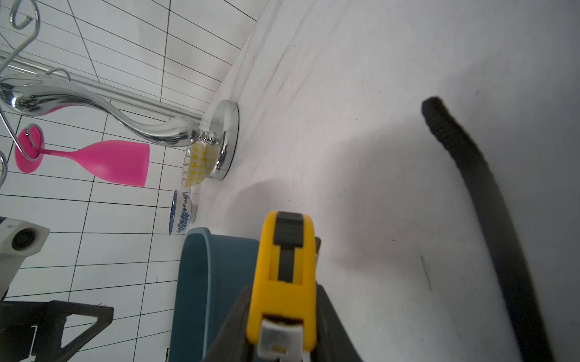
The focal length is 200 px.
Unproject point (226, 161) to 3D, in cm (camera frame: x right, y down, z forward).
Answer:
(-9.9, -3.3, 36.3)

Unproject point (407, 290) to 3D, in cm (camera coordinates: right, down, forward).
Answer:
(6.1, 5.0, 9.9)

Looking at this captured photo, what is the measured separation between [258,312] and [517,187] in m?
0.101

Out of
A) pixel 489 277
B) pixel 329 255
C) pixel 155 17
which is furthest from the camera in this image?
pixel 155 17

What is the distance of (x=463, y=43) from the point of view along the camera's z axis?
3.70 inches

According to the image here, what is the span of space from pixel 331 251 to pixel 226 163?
0.272 m

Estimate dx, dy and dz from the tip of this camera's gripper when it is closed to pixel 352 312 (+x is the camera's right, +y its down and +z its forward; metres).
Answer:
(0.042, 0.023, 0.026)

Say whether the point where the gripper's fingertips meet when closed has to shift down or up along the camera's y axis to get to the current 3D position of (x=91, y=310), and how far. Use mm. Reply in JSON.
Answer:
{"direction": "down", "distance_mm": 68}

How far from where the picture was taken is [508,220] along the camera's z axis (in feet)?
0.240

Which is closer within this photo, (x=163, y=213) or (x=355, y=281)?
(x=355, y=281)

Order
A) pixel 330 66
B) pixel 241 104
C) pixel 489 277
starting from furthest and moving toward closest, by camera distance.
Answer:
pixel 241 104 → pixel 330 66 → pixel 489 277

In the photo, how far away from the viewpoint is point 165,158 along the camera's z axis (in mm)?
709

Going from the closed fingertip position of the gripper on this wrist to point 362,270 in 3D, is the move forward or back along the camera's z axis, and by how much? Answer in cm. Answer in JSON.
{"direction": "forward", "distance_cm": 2.5}

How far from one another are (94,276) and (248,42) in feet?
2.331

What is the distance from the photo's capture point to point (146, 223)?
65.8 cm

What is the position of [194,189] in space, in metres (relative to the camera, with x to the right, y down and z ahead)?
(-0.278, 0.025, 0.648)

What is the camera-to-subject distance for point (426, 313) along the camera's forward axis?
91mm

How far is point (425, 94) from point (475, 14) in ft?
0.112

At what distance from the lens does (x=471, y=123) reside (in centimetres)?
8.7

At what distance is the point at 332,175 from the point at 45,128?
82.8cm

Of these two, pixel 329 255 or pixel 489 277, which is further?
pixel 329 255

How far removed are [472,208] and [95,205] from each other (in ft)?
2.668

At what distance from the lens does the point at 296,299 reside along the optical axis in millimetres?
65

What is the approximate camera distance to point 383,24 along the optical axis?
0.133 meters

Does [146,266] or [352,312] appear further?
[146,266]

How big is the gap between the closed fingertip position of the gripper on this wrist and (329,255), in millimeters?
58

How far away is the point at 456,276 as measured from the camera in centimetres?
8.4
